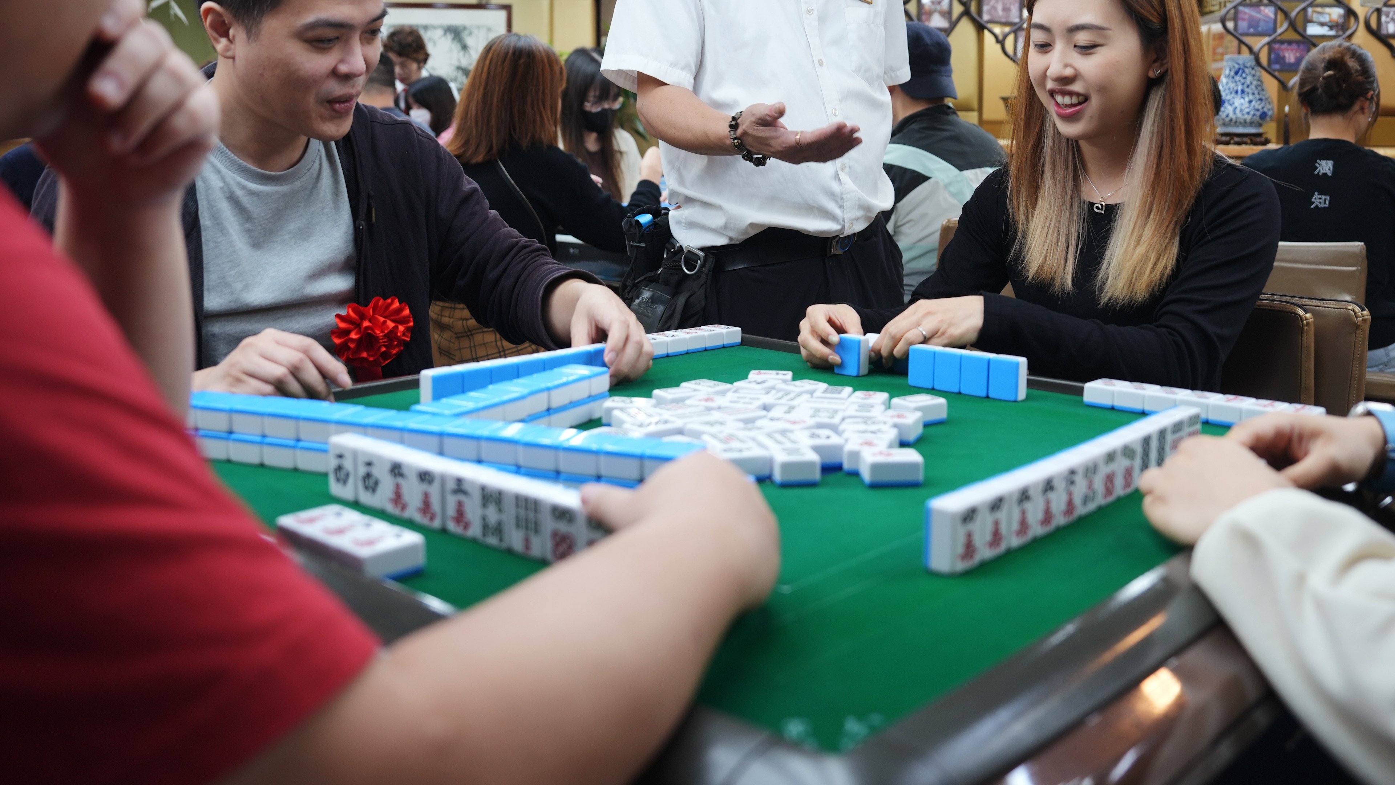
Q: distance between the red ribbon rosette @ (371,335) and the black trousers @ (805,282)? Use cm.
Approximately 80.2 cm

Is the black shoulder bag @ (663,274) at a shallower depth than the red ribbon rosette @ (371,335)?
Nope

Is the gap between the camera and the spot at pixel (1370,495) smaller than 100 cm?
Nope

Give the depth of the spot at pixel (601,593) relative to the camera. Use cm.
Approximately 113.0 cm

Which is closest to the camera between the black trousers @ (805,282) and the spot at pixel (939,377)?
The spot at pixel (939,377)

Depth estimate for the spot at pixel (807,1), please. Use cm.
Approximately 248.7 cm

